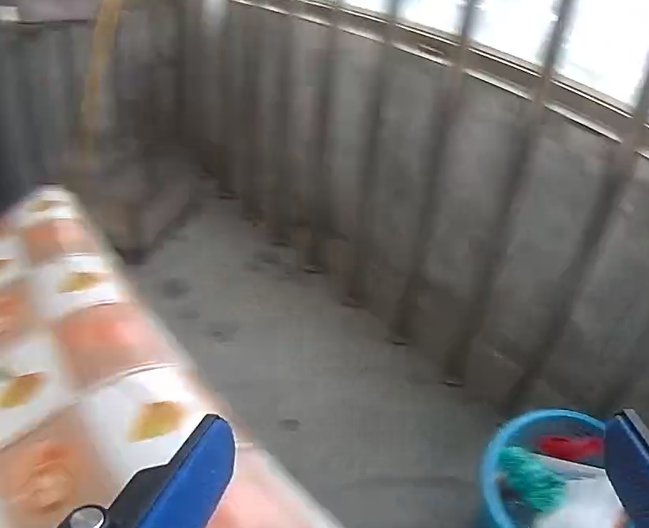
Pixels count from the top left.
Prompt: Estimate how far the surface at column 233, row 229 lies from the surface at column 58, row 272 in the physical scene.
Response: Estimated: 37 inches.

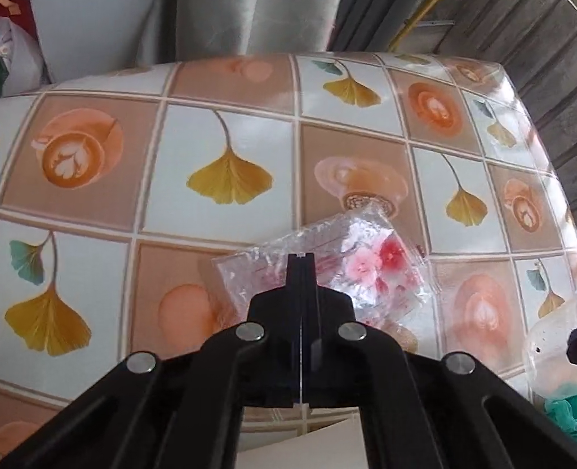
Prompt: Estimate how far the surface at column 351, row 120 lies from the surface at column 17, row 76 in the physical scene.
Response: Estimated: 31 inches.

